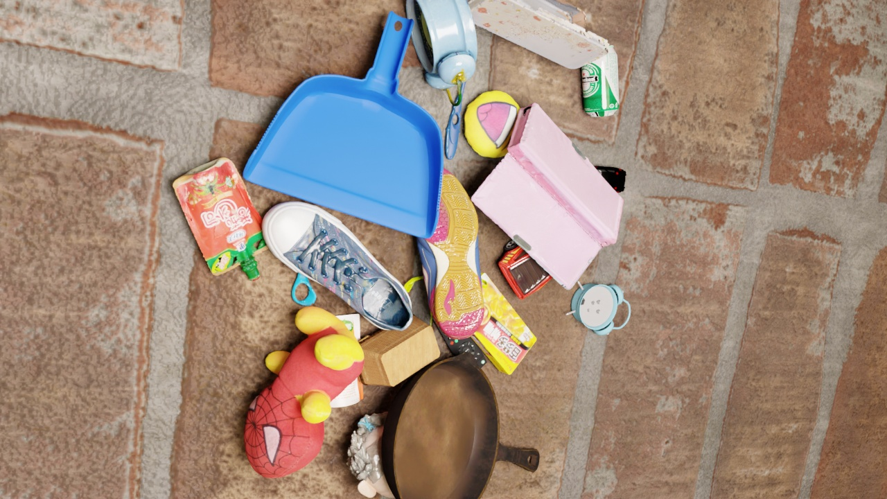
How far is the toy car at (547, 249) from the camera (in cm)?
97.3
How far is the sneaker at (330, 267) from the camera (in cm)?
80.7
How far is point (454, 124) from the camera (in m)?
0.882
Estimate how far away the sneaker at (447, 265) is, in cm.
87.7
